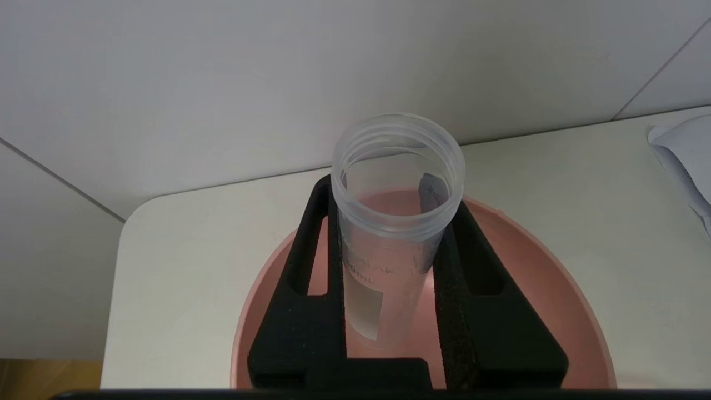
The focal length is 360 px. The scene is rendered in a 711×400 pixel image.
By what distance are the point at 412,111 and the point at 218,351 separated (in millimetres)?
192

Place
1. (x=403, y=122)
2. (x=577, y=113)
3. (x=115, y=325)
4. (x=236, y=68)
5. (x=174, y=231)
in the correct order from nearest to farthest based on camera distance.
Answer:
(x=403, y=122)
(x=236, y=68)
(x=115, y=325)
(x=174, y=231)
(x=577, y=113)

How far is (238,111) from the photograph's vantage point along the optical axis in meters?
0.203

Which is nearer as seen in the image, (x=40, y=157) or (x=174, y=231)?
(x=40, y=157)

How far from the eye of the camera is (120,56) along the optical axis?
158 millimetres

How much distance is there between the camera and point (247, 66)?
17.7 cm

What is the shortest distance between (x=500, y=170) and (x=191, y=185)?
0.747 feet

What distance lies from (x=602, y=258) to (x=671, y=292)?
0.042 meters

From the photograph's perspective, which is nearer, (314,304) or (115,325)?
(314,304)

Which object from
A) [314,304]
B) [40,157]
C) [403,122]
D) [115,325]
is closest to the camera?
[314,304]

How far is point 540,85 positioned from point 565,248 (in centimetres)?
11.0

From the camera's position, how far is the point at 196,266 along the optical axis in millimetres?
240

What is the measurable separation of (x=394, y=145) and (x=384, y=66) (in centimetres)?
9.6

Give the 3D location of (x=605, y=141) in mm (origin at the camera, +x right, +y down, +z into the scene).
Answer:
(198, -43, 277)

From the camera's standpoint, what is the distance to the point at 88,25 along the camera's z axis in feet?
0.470

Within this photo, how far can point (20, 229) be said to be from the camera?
0.849 ft

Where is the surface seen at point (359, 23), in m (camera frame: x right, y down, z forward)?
(0.003, -0.082, 0.168)

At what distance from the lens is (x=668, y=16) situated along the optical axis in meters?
0.203

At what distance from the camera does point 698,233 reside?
241mm

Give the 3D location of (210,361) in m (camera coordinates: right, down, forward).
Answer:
(-0.085, 0.099, 0.214)

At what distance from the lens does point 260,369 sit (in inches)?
2.53

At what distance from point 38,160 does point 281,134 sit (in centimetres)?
13.8
